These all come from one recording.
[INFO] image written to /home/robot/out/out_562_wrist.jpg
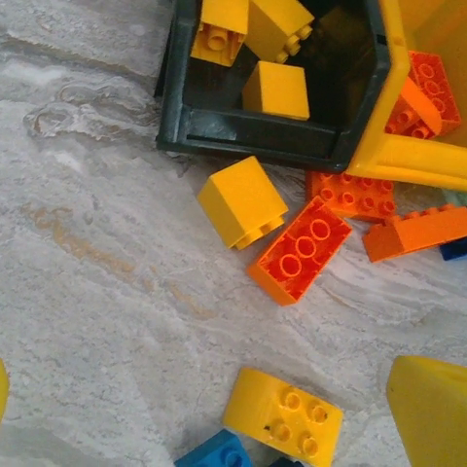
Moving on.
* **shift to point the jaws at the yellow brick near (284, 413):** Right: 4.6 cm; down: 9.5 cm
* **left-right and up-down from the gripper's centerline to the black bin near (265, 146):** Right: 4.0 cm; up: 2.1 cm
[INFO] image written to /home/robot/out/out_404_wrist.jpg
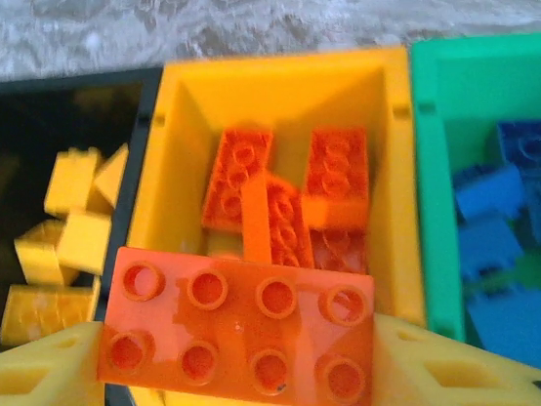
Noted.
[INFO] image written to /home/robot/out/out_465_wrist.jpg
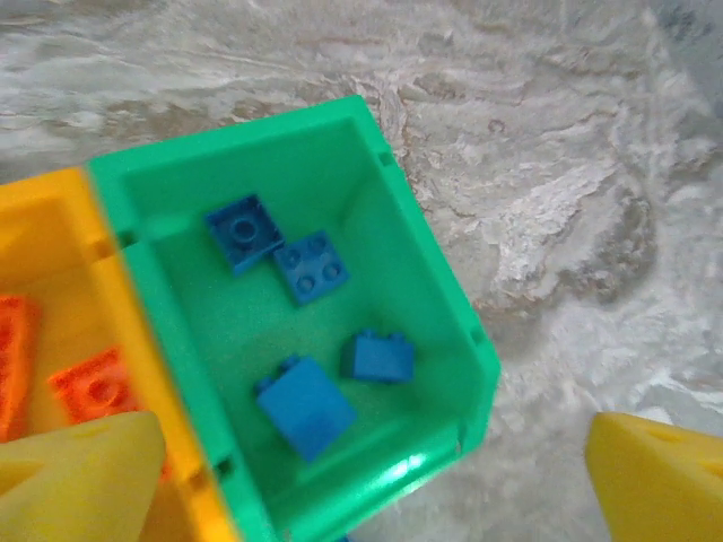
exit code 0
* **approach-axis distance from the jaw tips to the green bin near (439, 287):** 10.3 cm
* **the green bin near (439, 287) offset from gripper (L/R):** Right: 2.9 cm
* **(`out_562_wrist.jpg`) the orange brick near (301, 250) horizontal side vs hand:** Right
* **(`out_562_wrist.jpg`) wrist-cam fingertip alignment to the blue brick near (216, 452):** Right: 1.0 cm; down: 10.1 cm
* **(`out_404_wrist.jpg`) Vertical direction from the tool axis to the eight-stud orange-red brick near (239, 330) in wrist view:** Up
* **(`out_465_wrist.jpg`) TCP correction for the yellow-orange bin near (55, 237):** Left: 13.3 cm; up: 0.5 cm
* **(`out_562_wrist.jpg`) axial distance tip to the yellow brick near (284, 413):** 6.7 cm
